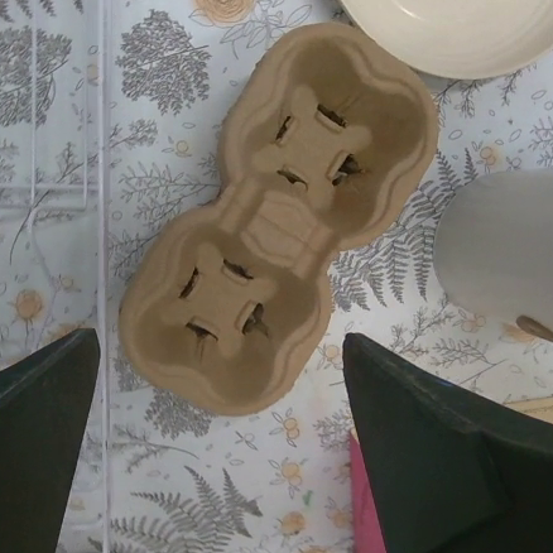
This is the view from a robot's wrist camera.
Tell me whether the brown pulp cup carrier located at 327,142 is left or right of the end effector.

Hmm, right.

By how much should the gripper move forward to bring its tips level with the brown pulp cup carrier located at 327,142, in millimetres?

The brown pulp cup carrier located at 327,142 is 176 mm ahead.

